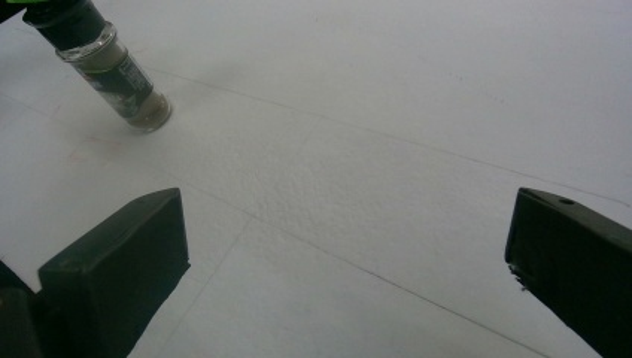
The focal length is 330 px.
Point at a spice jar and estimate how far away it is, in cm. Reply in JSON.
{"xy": [112, 67], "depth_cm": 22.7}
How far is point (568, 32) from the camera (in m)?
0.246
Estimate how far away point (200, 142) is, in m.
0.258
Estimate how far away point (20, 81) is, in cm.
36.6
